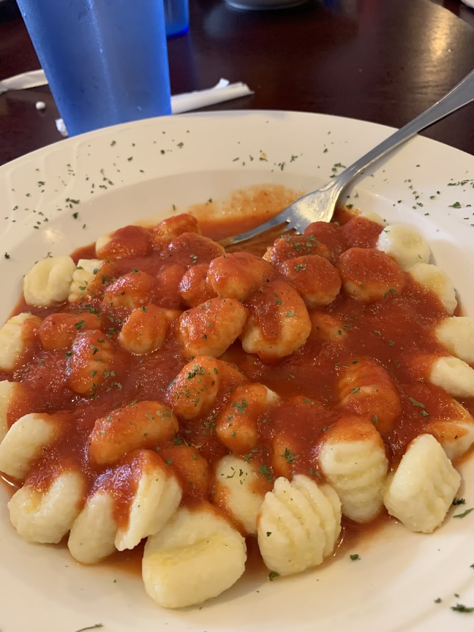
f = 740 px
nearer the camera? the spot at pixel (81, 393) or the gnocchi dumpling at pixel (192, 557) Answer: The gnocchi dumpling at pixel (192, 557).
How far is it from the gnocchi dumpling at pixel (192, 557) over to the spot at pixel (81, 393)? In cm, please. Answer: About 6.4 centimetres.
Distance of the spot at pixel (470, 388) relative to the spot at pixel (149, 315)? In cm, please. Answer: About 10.3 centimetres.
What's the camera depth reading for the spot at pixel (379, 382)? In cm, please. Answer: About 22.0 centimetres.
What's the camera depth reading for the spot at pixel (149, 315)? In cm, please. Answer: About 24.1 centimetres.
